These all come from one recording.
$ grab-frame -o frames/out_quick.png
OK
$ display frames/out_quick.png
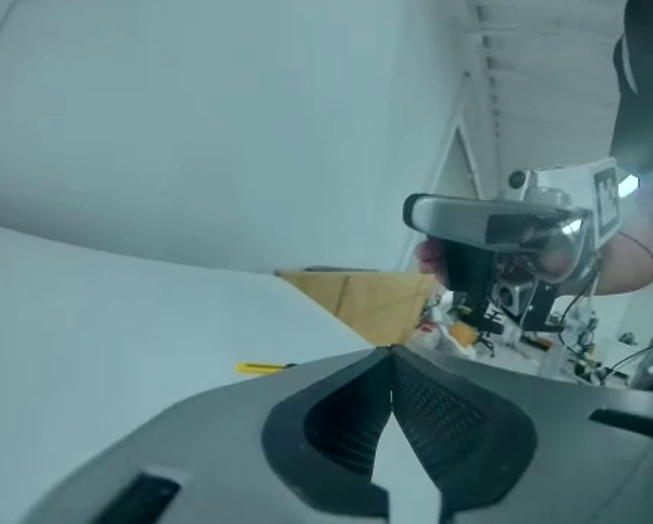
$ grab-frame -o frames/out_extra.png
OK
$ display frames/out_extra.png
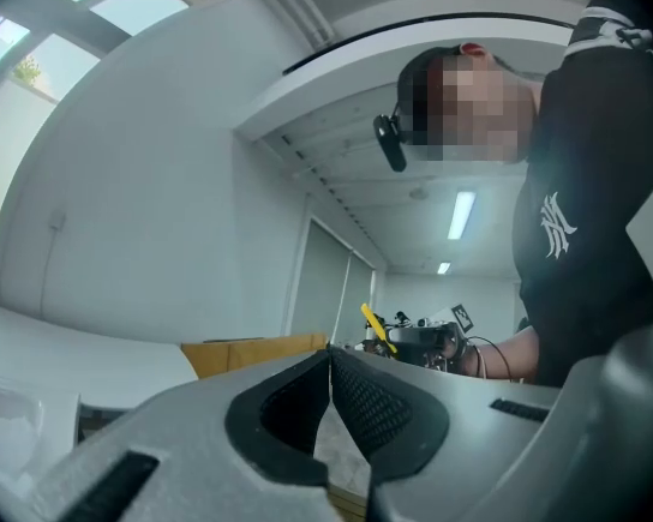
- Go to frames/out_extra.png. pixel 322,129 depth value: 1527 mm
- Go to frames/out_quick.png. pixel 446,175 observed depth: 2075 mm
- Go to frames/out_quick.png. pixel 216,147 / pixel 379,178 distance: 760 mm
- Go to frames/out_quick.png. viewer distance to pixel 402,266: 1579 mm
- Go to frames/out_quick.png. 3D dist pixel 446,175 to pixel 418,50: 1540 mm
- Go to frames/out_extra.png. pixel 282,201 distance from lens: 1880 mm
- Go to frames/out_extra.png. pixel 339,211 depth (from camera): 2754 mm
